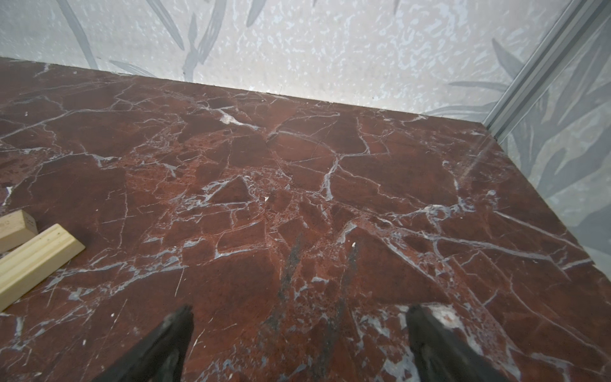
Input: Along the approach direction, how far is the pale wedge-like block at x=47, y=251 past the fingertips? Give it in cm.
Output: 7.3 centimetres
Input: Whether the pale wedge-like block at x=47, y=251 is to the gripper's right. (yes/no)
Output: No
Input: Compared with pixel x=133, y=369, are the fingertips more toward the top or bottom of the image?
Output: Top
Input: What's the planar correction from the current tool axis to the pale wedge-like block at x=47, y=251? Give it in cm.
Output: Left by 19.7 centimetres / down by 2.8 centimetres
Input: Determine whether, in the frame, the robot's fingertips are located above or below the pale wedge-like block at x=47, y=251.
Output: Below
